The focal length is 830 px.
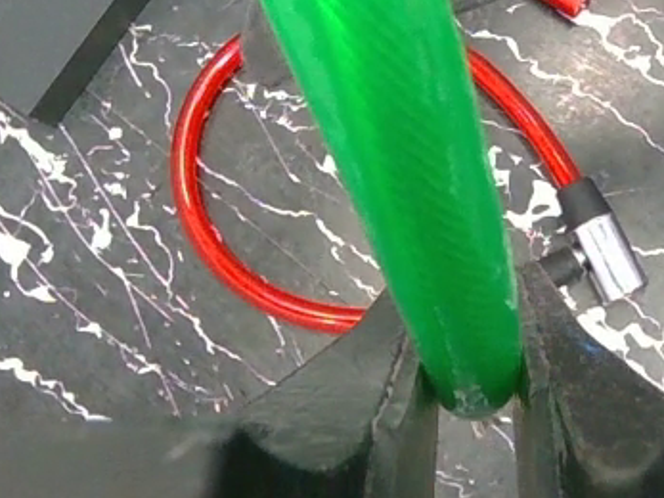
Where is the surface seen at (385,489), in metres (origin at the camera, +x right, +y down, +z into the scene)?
(0.005, 0.019, 0.069)

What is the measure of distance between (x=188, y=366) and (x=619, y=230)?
0.741 ft

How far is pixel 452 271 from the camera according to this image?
8.4 cm

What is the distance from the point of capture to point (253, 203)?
0.45 m

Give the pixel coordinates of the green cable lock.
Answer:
(362, 35)

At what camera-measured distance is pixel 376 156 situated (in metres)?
0.07

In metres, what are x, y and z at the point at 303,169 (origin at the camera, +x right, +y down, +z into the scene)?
(-0.013, -0.042, 0.441)

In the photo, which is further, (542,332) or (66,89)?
(66,89)

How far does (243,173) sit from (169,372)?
10.7 cm

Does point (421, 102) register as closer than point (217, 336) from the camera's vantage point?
Yes

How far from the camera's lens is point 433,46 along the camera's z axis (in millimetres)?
67

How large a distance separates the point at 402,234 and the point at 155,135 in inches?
15.66

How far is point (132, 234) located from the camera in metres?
0.46

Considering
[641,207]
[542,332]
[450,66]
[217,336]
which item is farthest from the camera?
[217,336]

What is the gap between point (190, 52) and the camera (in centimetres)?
46.2

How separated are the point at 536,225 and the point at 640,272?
58mm

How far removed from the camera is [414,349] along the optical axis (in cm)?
10.1

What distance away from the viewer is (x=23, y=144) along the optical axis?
0.48 metres
